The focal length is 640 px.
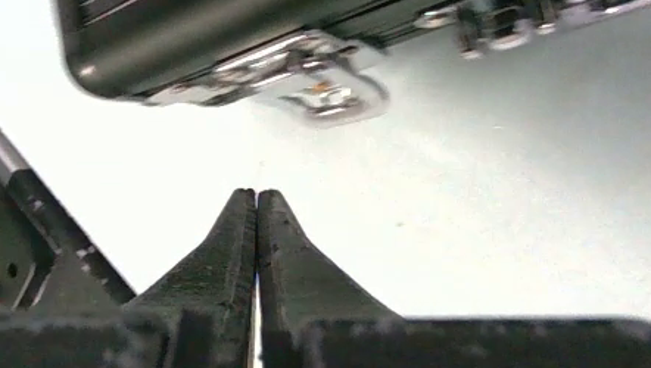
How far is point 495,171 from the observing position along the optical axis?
171 mm

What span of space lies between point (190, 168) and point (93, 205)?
0.168 feet

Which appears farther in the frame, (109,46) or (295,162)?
(295,162)

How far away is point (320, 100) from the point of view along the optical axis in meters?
0.184

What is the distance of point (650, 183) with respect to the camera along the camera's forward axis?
0.509ft

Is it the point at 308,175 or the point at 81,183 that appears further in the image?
the point at 81,183

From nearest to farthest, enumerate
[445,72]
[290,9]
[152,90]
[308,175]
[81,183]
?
1. [290,9]
2. [152,90]
3. [445,72]
4. [308,175]
5. [81,183]

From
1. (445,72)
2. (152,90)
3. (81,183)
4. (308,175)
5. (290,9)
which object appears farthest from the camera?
(81,183)

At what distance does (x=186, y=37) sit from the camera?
0.130 m

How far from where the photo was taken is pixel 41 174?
25.4 cm

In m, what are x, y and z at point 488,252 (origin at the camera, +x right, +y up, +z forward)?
(0.042, -0.018, 0.173)

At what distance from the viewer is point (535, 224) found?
0.549ft

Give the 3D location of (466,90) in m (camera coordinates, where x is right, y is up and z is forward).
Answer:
(0.037, 0.025, 0.172)

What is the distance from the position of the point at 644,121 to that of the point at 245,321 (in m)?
0.116

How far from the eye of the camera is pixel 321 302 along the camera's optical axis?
0.280ft

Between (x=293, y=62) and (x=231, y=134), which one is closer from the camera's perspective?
(x=293, y=62)

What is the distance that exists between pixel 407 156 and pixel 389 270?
33 millimetres

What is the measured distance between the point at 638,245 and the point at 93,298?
0.185 m

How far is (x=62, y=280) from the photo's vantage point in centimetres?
24.9

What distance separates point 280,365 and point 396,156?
14.4 cm

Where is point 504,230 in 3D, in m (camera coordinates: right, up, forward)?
(0.045, -0.012, 0.171)

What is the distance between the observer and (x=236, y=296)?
0.086m

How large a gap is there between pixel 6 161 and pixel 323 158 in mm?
154
